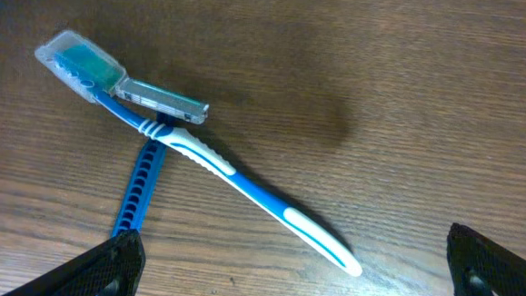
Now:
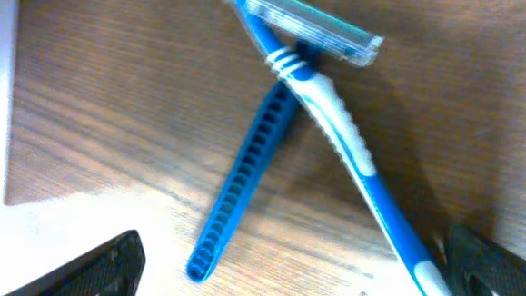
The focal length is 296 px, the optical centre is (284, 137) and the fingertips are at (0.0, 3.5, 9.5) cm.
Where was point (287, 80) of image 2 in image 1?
[155, 138]
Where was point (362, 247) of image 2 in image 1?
[226, 246]
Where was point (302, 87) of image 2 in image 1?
[167, 139]
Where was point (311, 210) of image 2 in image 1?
[186, 226]
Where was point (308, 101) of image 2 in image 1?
[174, 145]
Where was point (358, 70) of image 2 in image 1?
[199, 127]
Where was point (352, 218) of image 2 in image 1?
[216, 226]
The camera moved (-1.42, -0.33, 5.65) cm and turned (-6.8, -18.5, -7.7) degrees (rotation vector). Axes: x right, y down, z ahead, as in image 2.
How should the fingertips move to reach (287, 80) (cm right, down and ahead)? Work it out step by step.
Same point in image 1: (155, 138)
Lens distortion: small
With the camera's turn undone = (155, 138) rotated by (6.8, 18.5, 7.7) degrees = (260, 94)
Shift in x = 260 − 287 = -27 px
Pixels from centre = 260 − 284 = -24 px
Depth = (focal length × move right − pixels from centre × move ahead) ÷ shift = (296 × (-1.42) − (-24) × 5.65) ÷ (-27) = (-420.32 − (-135.6)) ÷ (-27) = -284.72 ÷ (-27) = 10.5 cm
Right of the camera = (x − centre x) × depth ÷ focal length = (287 − 284) × 10.5 ÷ 296 = 0.1 cm
Down from the camera = (y − centre y) × depth ÷ focal length = (80 − 137) × 10.5 ÷ 296 = -2.0 cm
From the fingertips = (right, down, depth) − fingertips = (0.1, -2.0, 10.5) − (0.0, 3.5, 9.5) = (0.1, -5.5, 1.0) cm
Would the fingertips close on that exact spot? no
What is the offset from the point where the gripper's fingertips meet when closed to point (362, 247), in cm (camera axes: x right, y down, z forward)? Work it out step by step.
Same point in image 1: (226, 246)
Lens distortion: small
With the camera's turn undone = (226, 246) rotated by (6.8, 18.5, 7.7) degrees = (312, 204)
Shift in x = 312 − 362 = -50 px
Pixels from centre = 312 − 284 = 28 px
Depth = (focal length × move right − pixels from centre × move ahead) ÷ shift = (296 × (-1.42) − 28 × 5.65) ÷ (-50) = (-420.32 − 158.2) ÷ (-50) = -578.52 ÷ (-50) = 11.6 cm
Right of the camera = (x − centre x) × depth ÷ focal length = (362 − 284) × 11.6 ÷ 296 = 3.1 cm
Down from the camera = (y − centre y) × depth ÷ focal length = (247 − 137) × 11.6 ÷ 296 = 4.3 cm
From the fingertips = (right, down, depth) − fingertips = (3.1, 4.3, 11.6) − (0.0, 3.5, 9.5) = (3.1, 0.8, 2.1) cm
Would the fingertips close on that exact spot? no
